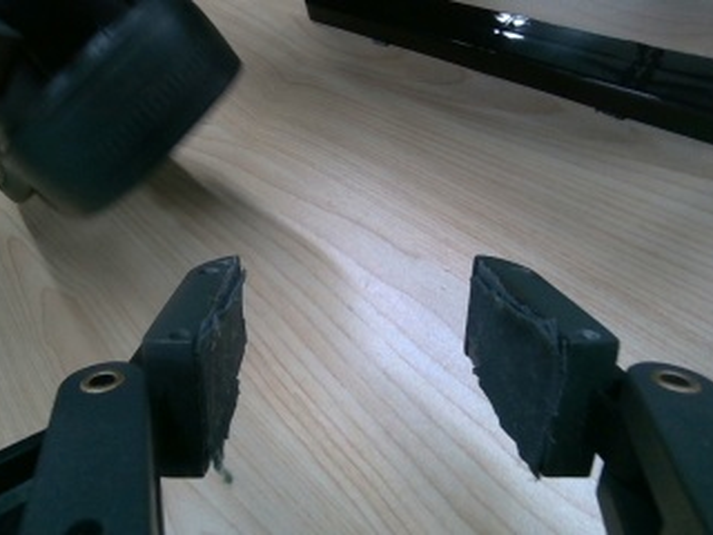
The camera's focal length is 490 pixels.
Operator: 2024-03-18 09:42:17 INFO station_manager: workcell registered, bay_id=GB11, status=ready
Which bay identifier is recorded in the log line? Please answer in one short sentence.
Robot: The recorded bay identifier is GB11.
Operator: What's the z-distance of the spot at pixel (284,179) from the camera (millimetres)? Roughly is fine. Just the number.
Robot: 240
Operator: Which of these is closer to the viewer: the spot at pixel (640,290) or the spot @ (103,101)?
Robot: spot @ (103,101)
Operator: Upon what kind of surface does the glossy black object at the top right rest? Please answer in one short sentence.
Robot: The glossy black object rests on a light surface with a wood-grain pattern.
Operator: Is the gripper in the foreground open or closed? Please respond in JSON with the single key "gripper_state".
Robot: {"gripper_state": "open"}
Operator: Depth of the spot at pixel (636,422) from the viewer (millimetres)? Roughly is fine. Just the number.
Robot: 66
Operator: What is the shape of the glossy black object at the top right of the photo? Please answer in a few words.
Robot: Long, straight and bar-like
